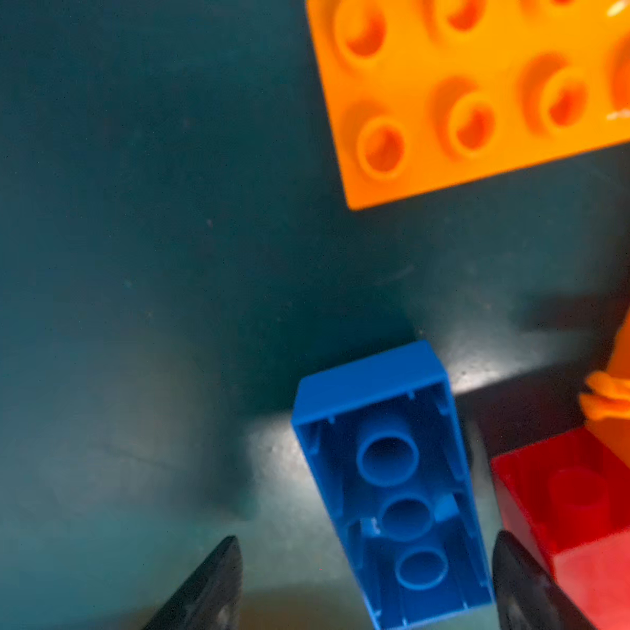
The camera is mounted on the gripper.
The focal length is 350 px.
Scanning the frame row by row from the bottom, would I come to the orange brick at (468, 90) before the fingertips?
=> No.
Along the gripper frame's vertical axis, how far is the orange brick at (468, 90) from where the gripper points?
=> The gripper should go 0.097m up.
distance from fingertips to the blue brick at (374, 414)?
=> 0.038m in a straight line.
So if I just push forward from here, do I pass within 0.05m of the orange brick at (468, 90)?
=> no
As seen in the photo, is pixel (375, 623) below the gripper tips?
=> Yes.
